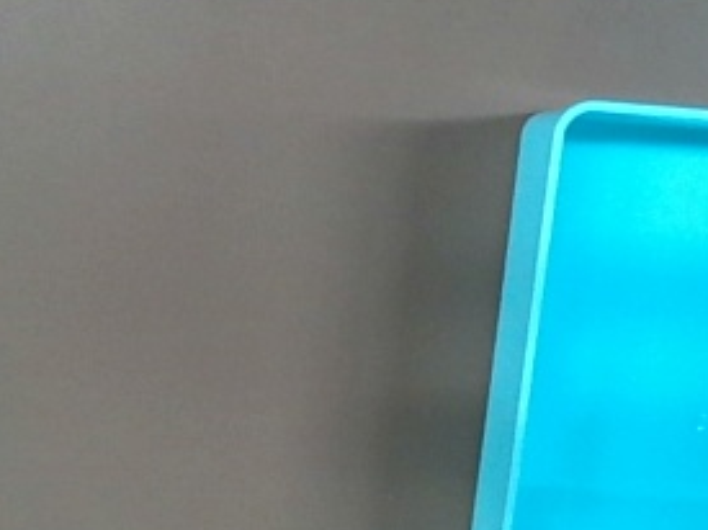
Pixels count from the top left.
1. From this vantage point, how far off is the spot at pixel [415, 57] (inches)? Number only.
19.0
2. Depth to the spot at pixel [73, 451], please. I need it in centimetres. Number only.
51.6
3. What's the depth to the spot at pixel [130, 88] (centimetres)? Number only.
47.9
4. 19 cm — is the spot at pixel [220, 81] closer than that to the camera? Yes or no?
No
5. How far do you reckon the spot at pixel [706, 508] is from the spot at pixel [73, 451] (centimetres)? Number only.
33.7
